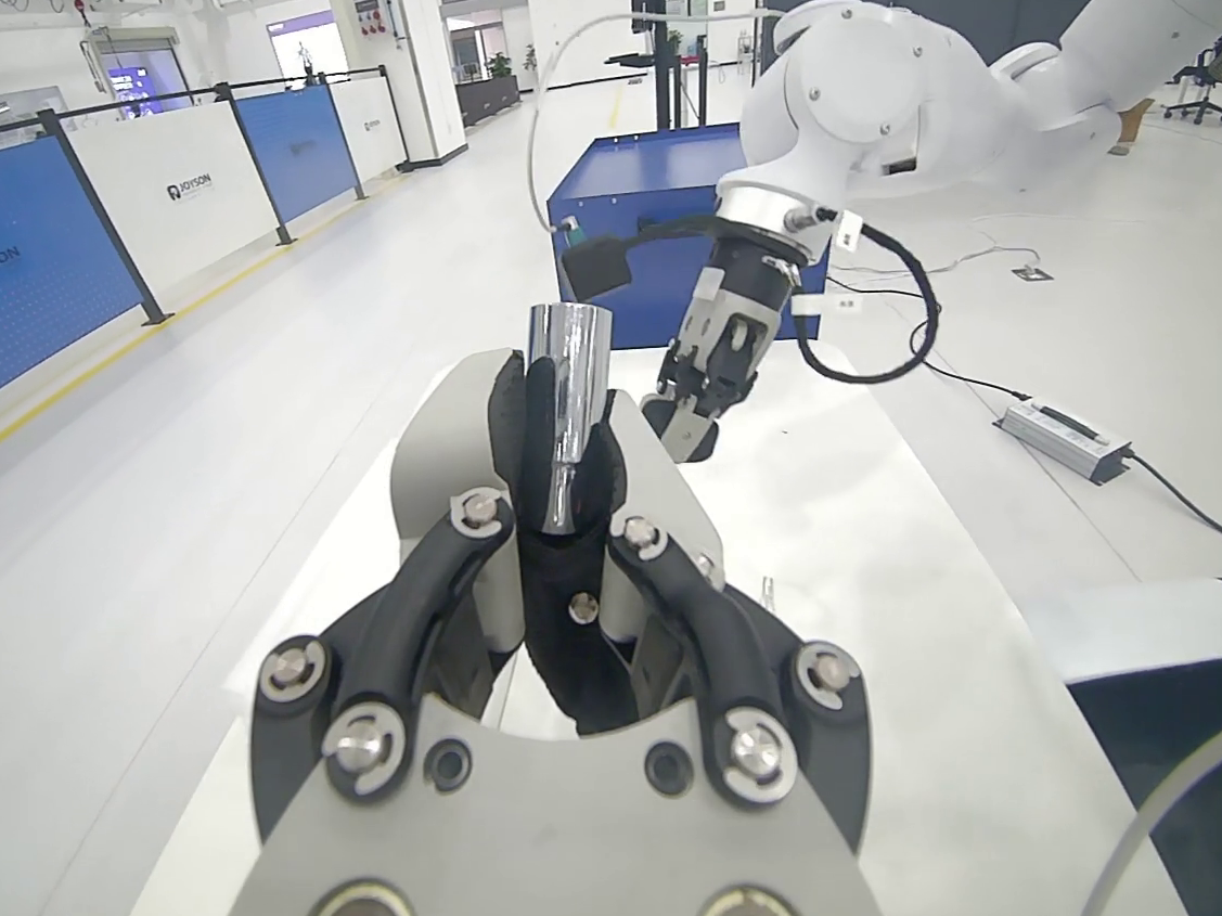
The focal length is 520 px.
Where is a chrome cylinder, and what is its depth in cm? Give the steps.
Pixel: (570, 334)
Edge pixels: (559, 533), (572, 303)
Size in pixels = √((572 - 559)² + (533 - 303)²) = 230 px
Real size ≈ 5.2 cm
Depth = focal length × real size / size in pixels = 520 × 5.2 / 230 = 11.8 cm
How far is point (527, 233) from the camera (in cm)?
350.9
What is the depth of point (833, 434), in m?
0.57
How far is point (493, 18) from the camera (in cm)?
708.0
